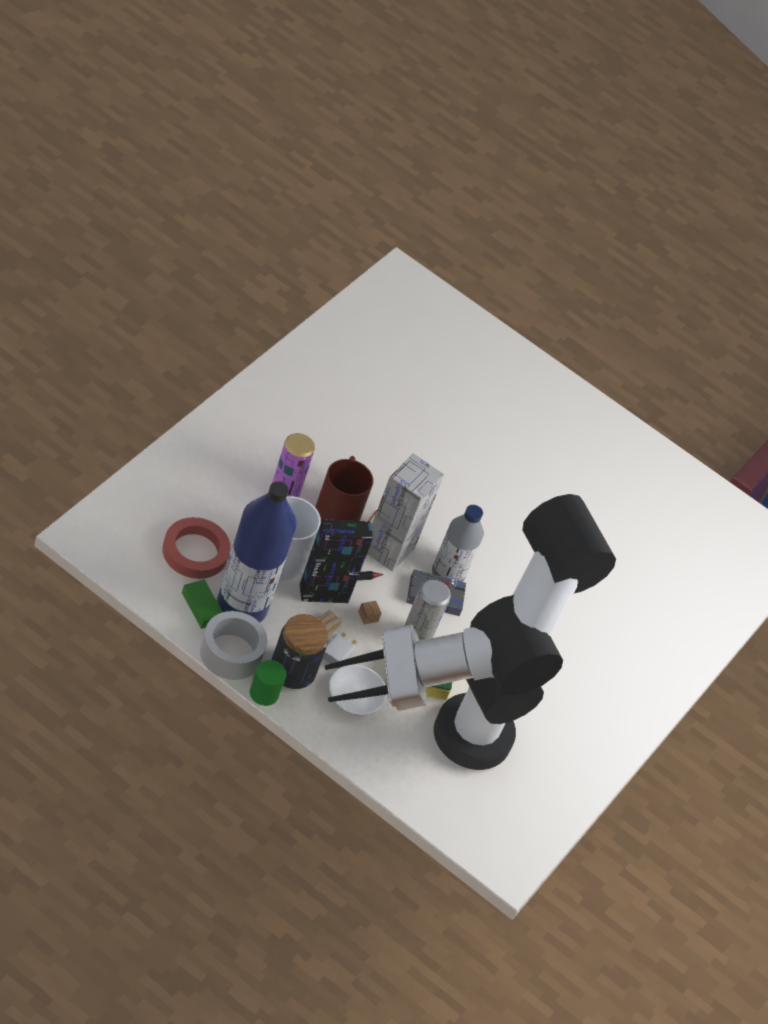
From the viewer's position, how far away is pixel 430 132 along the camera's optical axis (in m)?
5.83

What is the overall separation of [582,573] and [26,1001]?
57.45 inches

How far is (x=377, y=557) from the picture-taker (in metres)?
3.89

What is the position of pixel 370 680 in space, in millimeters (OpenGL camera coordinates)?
(-22, -278, -3723)

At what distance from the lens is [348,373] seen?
4156mm

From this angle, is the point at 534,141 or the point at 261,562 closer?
the point at 261,562

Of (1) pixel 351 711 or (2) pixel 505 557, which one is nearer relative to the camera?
(1) pixel 351 711

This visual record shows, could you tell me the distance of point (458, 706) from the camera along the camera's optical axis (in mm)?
3701

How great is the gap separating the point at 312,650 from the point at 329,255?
6.686ft

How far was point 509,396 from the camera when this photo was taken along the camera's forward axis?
13.831 ft

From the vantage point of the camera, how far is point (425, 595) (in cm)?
370.1

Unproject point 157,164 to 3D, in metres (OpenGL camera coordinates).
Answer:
(-0.553, 0.848, -5.519)

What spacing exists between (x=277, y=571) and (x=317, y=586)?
0.14 meters

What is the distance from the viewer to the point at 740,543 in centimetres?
412.1

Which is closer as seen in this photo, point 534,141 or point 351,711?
point 351,711

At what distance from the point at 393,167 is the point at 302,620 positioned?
2.33 metres

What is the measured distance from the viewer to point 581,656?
3871 mm
